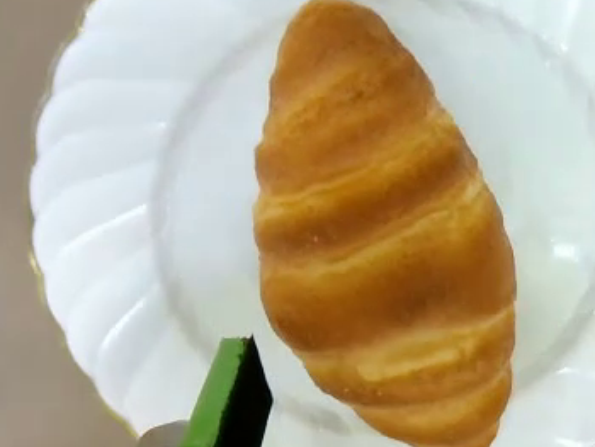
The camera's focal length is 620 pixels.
Could you tell me whether the golden-brown croissant at (x=379, y=250) would fit into a gap 0.029 m wide?
No
